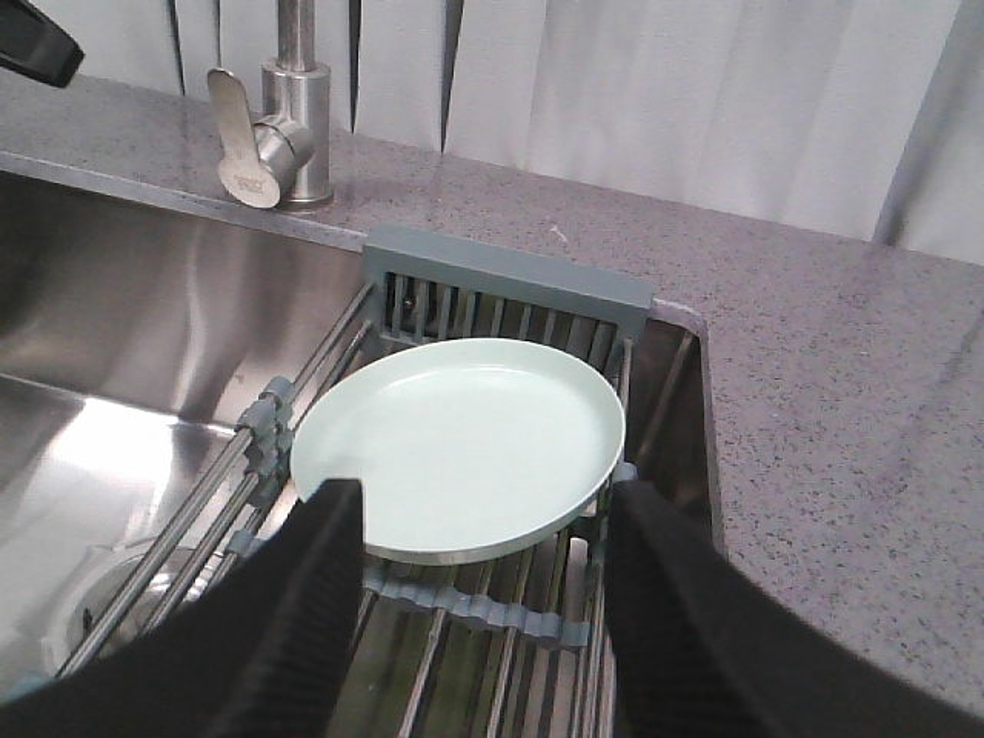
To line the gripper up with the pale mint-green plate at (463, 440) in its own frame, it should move 13 millimetres to the left and 138 millimetres down.
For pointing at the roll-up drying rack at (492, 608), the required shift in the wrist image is down.
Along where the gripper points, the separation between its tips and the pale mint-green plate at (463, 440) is 290 millimetres.
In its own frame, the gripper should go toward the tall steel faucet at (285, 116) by 131 millimetres to the left and 33 millimetres up.
